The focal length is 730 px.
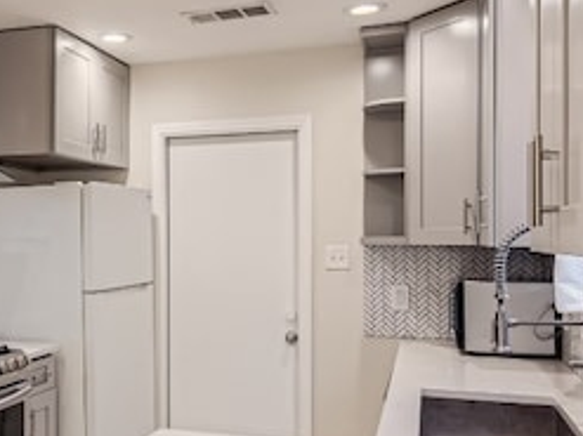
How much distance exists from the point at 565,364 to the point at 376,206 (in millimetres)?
1081

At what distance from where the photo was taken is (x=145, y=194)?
12.6 ft

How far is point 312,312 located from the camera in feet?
12.6

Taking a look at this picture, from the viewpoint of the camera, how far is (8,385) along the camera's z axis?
2797mm

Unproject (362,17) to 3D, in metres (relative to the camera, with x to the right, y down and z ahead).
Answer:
(0.28, -0.88, 3.41)

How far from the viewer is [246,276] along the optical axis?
13.0 ft

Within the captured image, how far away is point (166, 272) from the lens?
13.2ft

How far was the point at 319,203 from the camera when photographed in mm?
3875

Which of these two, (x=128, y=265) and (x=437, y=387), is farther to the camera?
(x=128, y=265)

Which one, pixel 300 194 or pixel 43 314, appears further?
pixel 300 194

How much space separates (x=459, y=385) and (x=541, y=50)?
1.62 m

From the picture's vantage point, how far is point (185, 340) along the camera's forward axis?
4.01 metres

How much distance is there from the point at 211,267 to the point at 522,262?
1517mm

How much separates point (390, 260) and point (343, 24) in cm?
115

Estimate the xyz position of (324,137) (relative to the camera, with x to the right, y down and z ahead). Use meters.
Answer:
(0.14, -0.40, 3.88)

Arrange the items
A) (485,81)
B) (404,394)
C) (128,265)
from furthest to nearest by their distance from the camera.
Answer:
(128,265) > (485,81) > (404,394)

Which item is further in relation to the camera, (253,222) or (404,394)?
(253,222)

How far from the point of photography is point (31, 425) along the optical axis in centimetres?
299

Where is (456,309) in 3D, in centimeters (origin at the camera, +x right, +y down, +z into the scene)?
(71, 43, 354)

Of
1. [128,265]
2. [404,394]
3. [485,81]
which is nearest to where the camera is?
[404,394]

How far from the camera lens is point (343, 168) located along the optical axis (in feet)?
12.7

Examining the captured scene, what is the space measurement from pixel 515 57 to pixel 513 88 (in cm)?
10

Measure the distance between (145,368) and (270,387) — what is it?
671 mm
